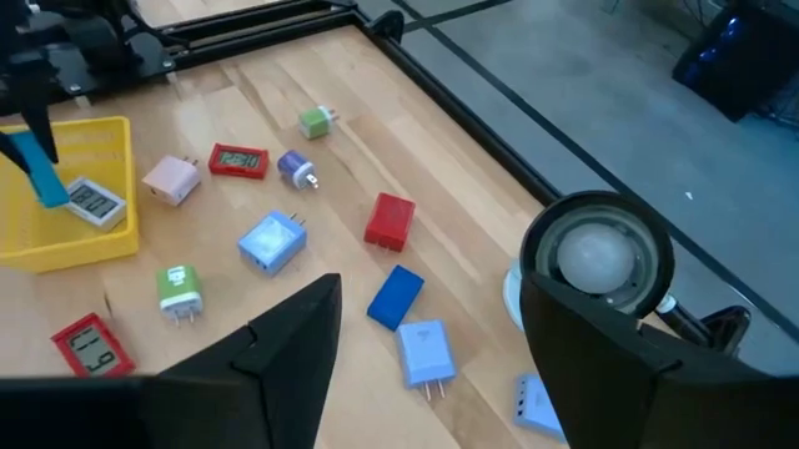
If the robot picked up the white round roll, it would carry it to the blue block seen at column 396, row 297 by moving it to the left in the frame.
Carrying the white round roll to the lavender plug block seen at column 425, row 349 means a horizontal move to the left in the frame.
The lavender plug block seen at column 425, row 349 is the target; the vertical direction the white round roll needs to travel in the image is down.
